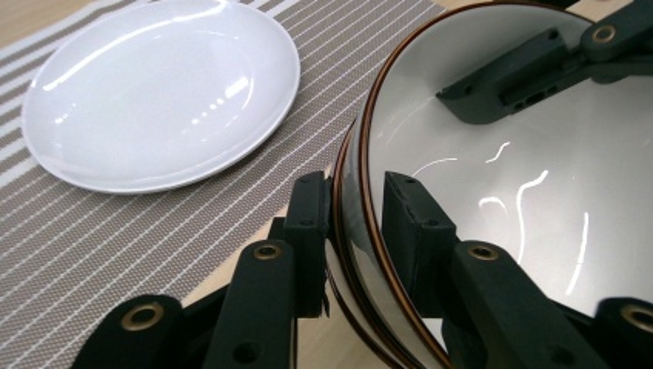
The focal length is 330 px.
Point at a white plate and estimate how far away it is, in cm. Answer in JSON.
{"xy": [159, 96], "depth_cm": 25.6}
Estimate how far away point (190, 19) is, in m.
0.29
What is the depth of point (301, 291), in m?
0.08
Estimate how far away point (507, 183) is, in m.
0.14
